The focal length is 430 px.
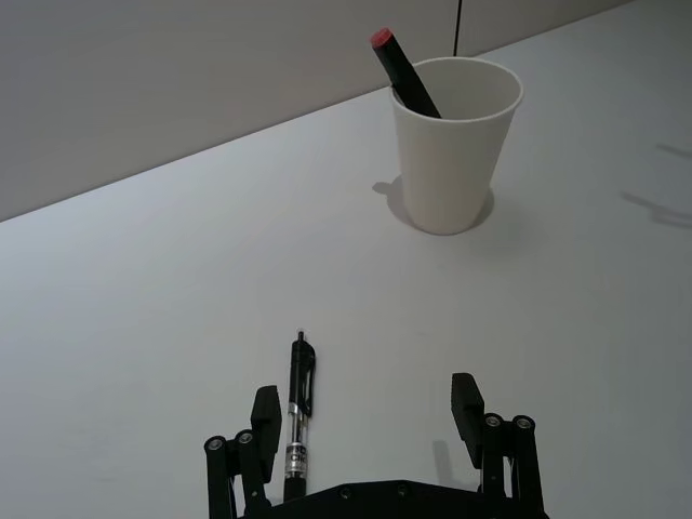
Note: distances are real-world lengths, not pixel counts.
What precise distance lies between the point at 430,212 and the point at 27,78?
0.345 m

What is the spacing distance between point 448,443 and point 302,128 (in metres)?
0.351

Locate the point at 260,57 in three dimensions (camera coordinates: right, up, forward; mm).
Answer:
(-89, 197, 428)

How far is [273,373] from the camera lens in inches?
10.80

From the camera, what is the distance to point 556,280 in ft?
1.009

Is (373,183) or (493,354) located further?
(373,183)

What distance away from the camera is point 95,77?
36.9 centimetres

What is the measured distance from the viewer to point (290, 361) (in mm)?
279

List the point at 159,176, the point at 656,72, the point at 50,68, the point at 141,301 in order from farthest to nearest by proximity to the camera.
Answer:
the point at 656,72 → the point at 159,176 → the point at 50,68 → the point at 141,301

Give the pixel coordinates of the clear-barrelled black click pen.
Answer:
(300,412)

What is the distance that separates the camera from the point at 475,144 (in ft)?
0.884

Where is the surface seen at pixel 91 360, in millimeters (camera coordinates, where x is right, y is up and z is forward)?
(-174, -73, 287)

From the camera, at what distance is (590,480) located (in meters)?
0.222

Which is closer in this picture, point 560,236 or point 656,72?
point 560,236

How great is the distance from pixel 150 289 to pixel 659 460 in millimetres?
344

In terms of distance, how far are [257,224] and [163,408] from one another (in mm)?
164

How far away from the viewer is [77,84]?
0.366 m

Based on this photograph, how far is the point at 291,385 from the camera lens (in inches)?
10.20
